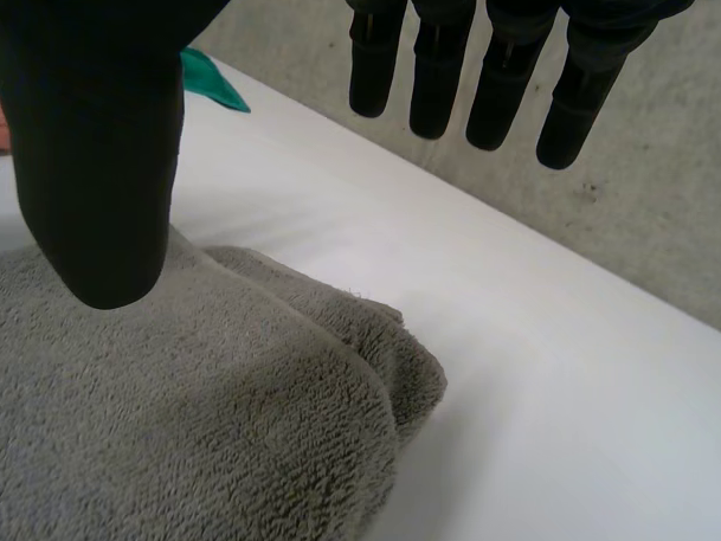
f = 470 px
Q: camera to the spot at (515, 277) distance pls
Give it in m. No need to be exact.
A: 0.45 meters
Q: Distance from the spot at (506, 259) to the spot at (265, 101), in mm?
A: 437 millimeters
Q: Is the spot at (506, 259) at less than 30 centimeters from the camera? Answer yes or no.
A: no
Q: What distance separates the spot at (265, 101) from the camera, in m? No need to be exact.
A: 0.70 meters
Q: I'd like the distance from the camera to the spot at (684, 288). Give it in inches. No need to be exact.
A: 20 inches
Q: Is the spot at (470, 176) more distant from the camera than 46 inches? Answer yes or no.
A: no
